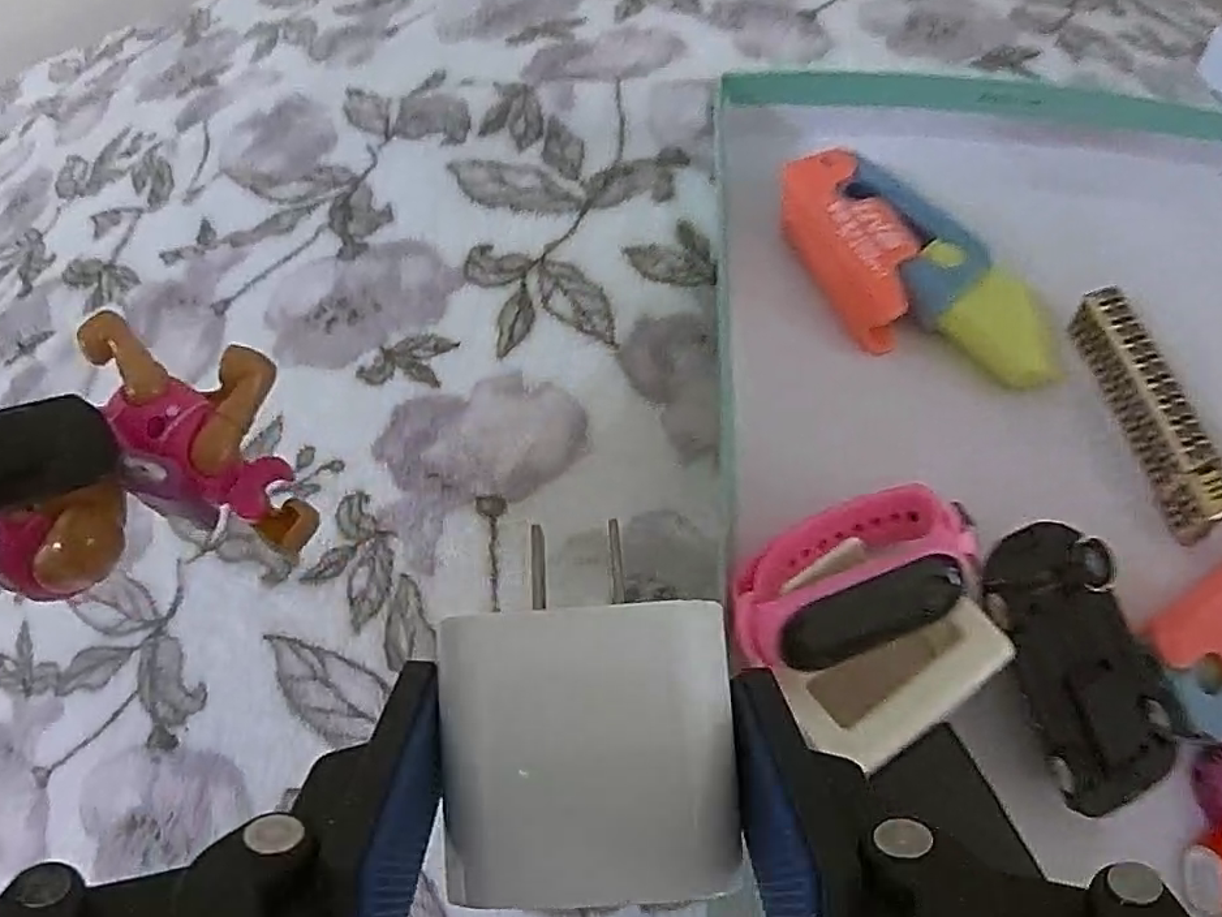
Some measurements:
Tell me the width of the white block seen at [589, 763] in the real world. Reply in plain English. Maybe 4.1 centimeters.
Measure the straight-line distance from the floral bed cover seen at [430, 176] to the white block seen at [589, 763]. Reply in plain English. I'd say 27.1 centimeters.
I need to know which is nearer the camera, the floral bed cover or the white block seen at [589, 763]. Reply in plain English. Going with the white block.
